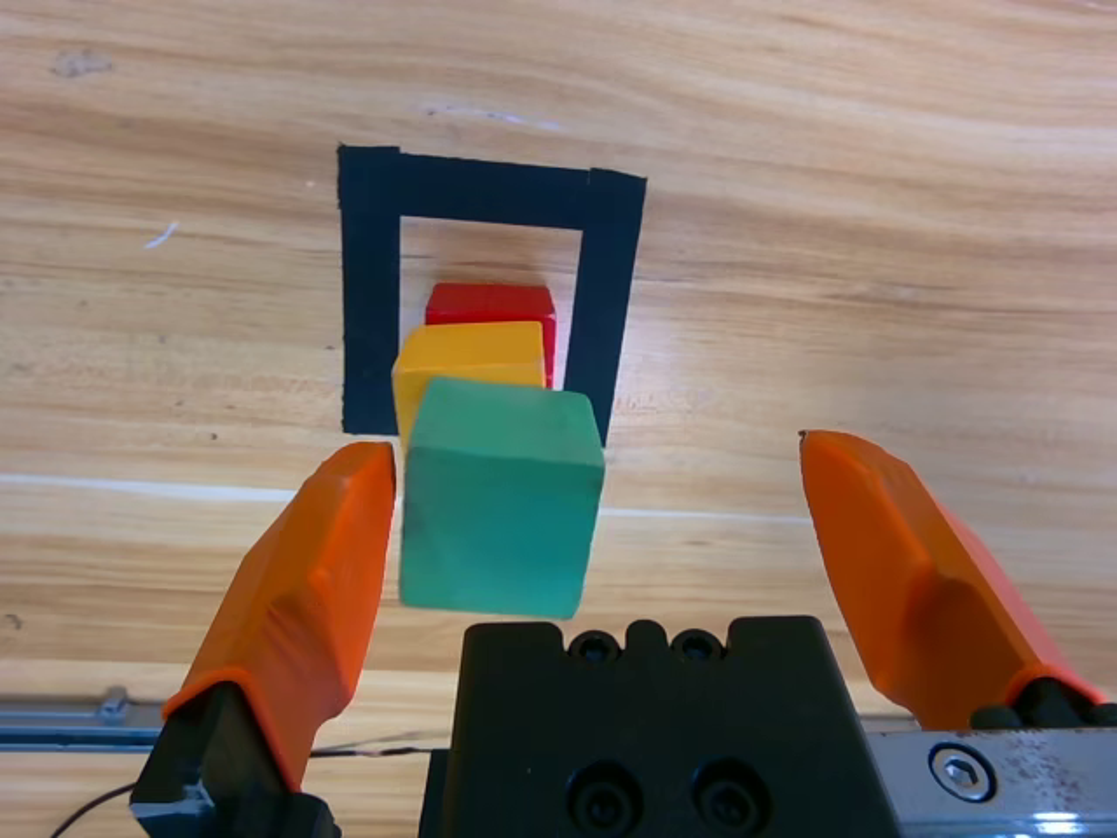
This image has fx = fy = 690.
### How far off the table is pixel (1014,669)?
Its height is 18.5 centimetres.

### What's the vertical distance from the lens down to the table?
The camera is at 24.4 centimetres.

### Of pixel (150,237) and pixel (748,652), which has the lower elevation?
Pixel (150,237) is lower.

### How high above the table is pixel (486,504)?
Its height is 12.2 centimetres.

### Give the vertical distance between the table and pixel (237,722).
It's 18.4 centimetres up.

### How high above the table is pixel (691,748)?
Its height is 19.7 centimetres.

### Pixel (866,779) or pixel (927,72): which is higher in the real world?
Pixel (866,779) is higher.

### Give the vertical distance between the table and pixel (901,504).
Its height is 15.6 centimetres.

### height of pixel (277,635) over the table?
It's 17.2 centimetres up.

